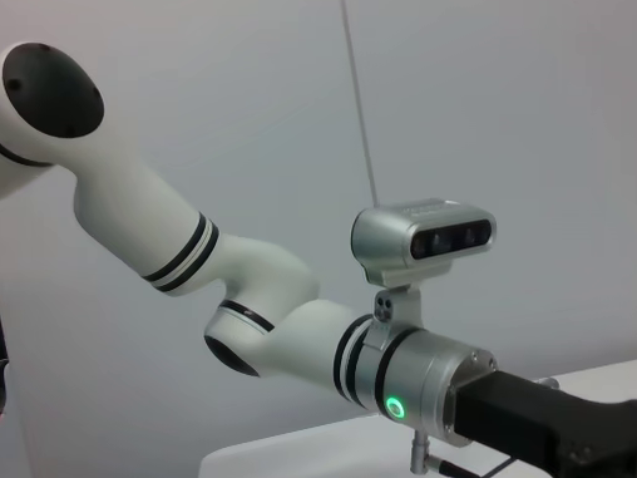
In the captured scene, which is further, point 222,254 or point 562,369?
point 562,369

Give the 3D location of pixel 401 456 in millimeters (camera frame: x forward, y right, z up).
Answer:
(692, 76, -198)

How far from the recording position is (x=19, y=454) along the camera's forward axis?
185.9 cm

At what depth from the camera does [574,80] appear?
0.851m

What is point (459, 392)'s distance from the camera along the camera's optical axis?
432mm

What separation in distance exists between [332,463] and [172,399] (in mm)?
205

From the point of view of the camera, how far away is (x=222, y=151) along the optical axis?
0.804 metres

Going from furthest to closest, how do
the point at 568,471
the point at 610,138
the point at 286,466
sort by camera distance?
the point at 610,138, the point at 286,466, the point at 568,471

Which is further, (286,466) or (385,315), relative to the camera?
(286,466)

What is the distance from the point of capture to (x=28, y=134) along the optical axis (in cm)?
46.0

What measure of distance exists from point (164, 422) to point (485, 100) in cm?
49.2

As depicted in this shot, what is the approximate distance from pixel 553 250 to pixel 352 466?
354 millimetres

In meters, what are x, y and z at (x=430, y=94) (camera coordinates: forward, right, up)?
(0.829, 0.123, 0.158)

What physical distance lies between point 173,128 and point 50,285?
0.203m

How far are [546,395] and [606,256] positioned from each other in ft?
1.664

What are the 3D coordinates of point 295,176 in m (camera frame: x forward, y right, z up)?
(0.817, -0.025, 0.068)

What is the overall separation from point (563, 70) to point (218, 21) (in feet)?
1.259

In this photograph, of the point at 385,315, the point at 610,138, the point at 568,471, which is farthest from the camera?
the point at 610,138

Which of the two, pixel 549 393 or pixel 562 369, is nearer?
pixel 549 393

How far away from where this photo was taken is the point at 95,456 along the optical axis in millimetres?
807

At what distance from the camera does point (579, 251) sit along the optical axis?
2.849 ft

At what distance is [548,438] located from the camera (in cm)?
38.9

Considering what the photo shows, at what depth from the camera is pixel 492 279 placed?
857mm
